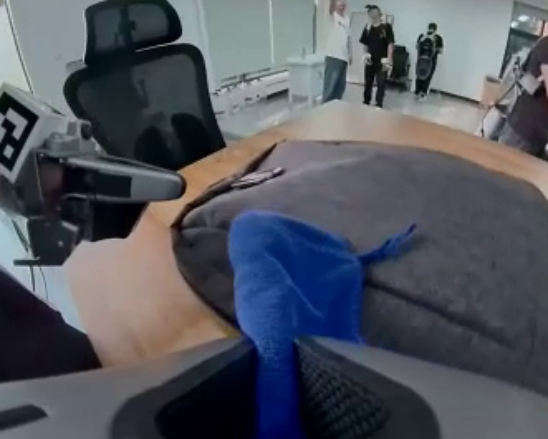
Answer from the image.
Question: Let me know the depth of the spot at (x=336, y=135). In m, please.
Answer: 0.646 m

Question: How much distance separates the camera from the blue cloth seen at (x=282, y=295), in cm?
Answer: 11.1 cm

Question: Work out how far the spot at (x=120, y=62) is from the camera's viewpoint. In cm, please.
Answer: 64.0 cm

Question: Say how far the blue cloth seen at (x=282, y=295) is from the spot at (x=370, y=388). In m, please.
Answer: 0.056 m

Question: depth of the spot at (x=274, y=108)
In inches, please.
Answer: 164.3 in

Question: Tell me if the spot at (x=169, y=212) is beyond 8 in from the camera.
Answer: yes

